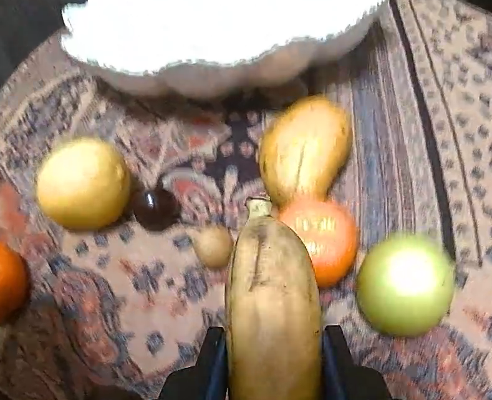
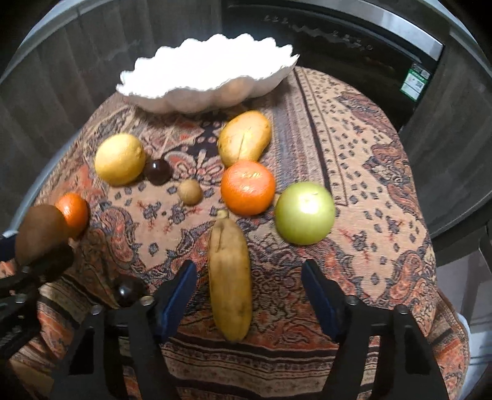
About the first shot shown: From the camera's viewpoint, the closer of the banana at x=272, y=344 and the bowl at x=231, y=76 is the banana.
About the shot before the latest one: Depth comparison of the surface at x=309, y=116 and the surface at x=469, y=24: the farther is the surface at x=469, y=24.
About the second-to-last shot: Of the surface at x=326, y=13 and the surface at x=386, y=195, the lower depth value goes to the surface at x=386, y=195.
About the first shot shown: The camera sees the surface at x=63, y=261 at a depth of twenty-three centimetres.
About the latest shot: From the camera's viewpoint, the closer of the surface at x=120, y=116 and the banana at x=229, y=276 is the banana at x=229, y=276.
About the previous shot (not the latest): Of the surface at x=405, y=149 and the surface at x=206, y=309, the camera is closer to the surface at x=206, y=309.
